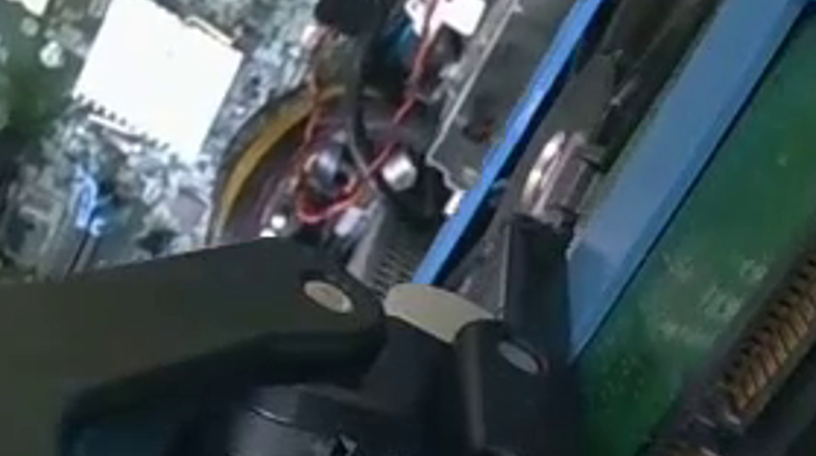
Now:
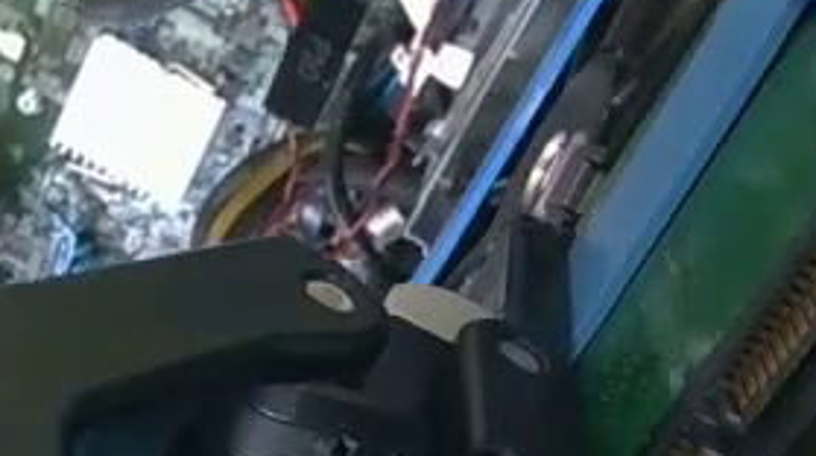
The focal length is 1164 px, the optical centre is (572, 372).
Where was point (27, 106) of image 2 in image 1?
[50, 59]
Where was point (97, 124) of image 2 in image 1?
[119, 76]
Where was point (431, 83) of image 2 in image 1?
[444, 30]
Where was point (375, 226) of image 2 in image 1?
[390, 172]
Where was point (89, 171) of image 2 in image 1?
[110, 122]
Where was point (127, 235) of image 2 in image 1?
[145, 185]
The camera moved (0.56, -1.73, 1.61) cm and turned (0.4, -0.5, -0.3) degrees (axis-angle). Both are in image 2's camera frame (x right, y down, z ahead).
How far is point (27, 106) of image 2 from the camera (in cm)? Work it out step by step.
Match in image 1: (50, 59)
Lens distortion: small
Corrected for the turn = (50, 59) rotated by (-0.4, 0.5, 0.3) degrees = (65, 66)
Shift in y = 66 - 106 = -40 px
Pixels from centre = 66 - 372 = -306 px
Depth = (focal length · move down - pixels from centre · move ahead) / shift = (1164 · (-1.73) - (-306) · 1.61) / (-40) = (-2013.72 - (-492.66)) / (-40) = -1521.06 / (-40) = 38.0 cm
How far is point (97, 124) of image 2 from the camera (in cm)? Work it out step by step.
Match in image 1: (119, 76)
Lens distortion: small
Corrected for the turn = (119, 76) rotated by (-0.4, 0.5, 0.3) degrees = (133, 83)
Shift in y = 83 - 124 = -41 px
Pixels from centre = 83 - 372 = -289 px
Depth = (focal length · move down - pixels from centre · move ahead) / shift = (1164 · (-1.73) - (-289) · 1.61) / (-41) = (-2013.72 - (-465.29)) / (-41) = -1548.43 / (-41) = 37.8 cm
